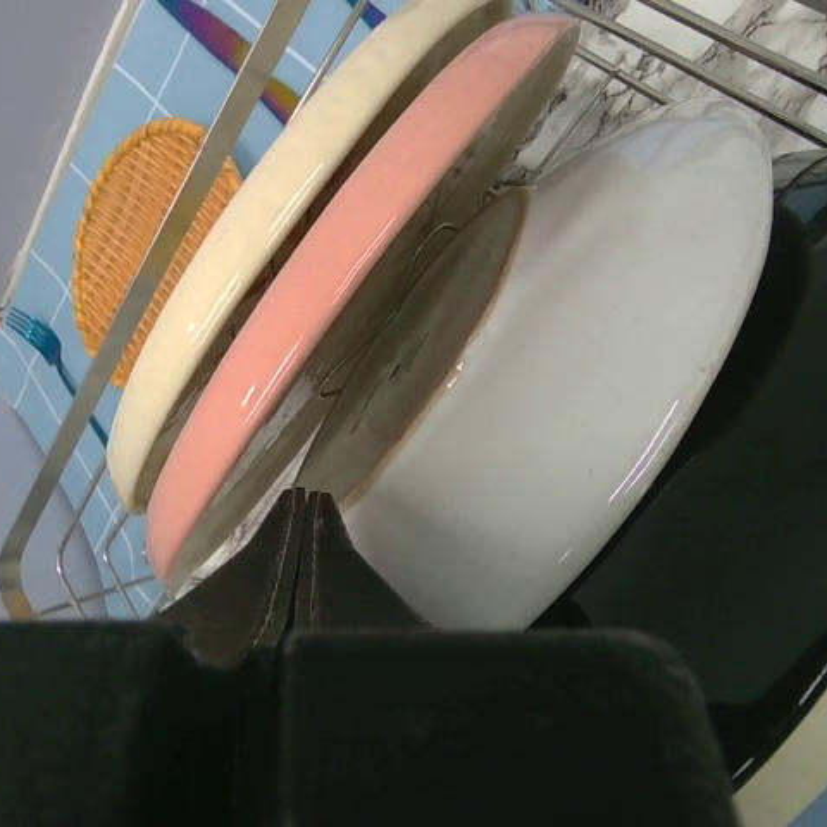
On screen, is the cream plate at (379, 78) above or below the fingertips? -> above
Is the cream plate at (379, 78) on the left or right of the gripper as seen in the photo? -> right
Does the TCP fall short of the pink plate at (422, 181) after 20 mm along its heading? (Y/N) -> Y
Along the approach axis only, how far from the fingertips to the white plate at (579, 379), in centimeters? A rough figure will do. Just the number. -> 1
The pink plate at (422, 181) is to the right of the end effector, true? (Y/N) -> Y
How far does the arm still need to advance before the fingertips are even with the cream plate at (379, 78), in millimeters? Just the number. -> 64
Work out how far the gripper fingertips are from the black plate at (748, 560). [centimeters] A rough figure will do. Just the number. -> 8
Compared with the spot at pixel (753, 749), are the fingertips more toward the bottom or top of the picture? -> top
